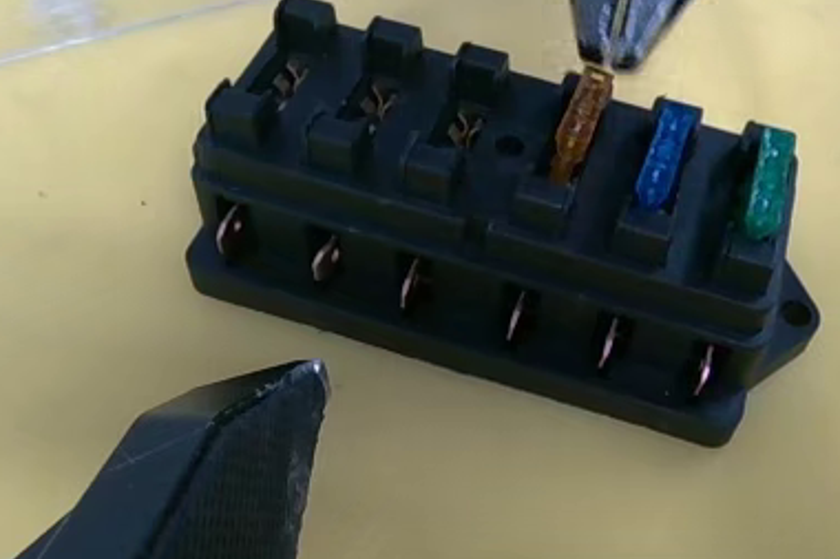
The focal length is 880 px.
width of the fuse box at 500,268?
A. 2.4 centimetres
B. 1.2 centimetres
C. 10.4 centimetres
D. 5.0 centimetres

D.

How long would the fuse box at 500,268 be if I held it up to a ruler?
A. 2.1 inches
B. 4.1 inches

B.

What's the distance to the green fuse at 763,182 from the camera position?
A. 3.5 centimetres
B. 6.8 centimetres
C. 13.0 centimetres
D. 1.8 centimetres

C.

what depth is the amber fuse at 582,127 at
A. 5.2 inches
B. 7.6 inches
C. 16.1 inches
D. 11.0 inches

A.

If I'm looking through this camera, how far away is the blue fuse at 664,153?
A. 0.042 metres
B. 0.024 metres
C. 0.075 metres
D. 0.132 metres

D.

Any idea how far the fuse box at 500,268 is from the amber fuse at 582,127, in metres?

0.025 metres

